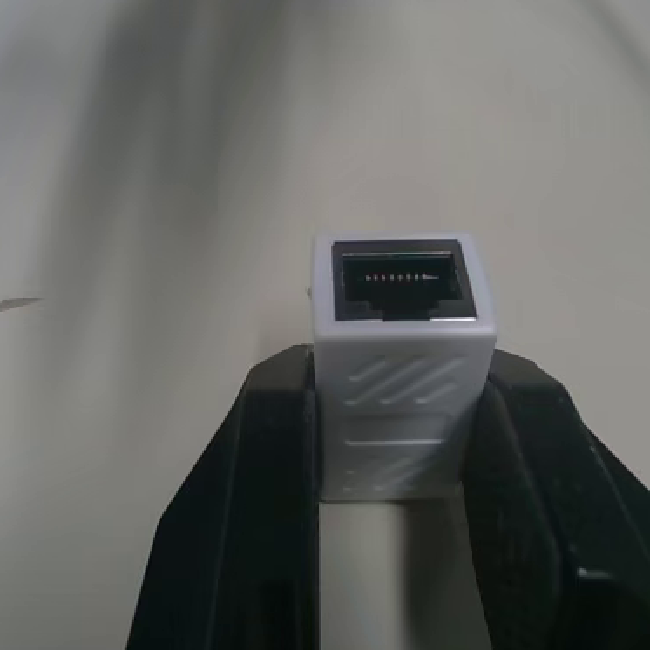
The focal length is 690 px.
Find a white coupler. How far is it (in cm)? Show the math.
Position in the image: (399, 349)
Endpoints: (316, 370), (489, 365)
Size in pixels = sqrt((489 - 316)^2 + (370 - 365)^2) = 173 px
Real size ≈ 2.0 cm
Depth = focal length * real size / size in pixels = 690 * 2.0 / 173 = 8.0 cm
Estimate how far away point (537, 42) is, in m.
0.18
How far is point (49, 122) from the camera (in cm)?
15.0
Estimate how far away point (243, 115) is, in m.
0.16
